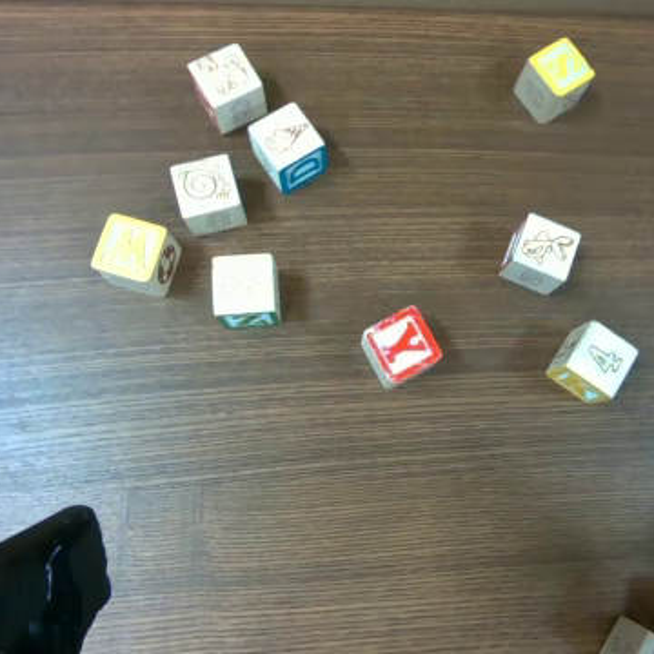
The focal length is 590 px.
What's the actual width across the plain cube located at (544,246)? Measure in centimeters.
3.3 cm.
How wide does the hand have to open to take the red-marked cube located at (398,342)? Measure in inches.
1.3 in.
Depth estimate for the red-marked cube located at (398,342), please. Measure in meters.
0.291 m.
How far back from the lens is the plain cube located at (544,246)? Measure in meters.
0.310 m.
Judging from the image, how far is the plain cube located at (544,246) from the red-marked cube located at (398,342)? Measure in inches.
3.7 in.
